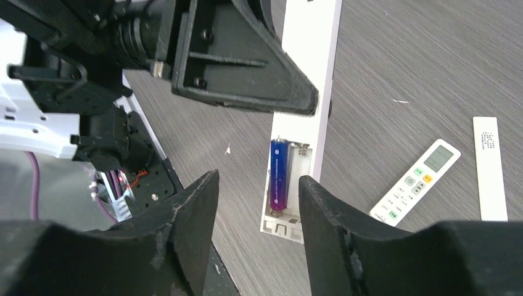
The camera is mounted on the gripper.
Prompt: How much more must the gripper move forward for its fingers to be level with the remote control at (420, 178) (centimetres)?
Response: It's 11.8 centimetres.

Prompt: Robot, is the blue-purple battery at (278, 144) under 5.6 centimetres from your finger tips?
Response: yes

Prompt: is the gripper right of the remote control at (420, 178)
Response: no

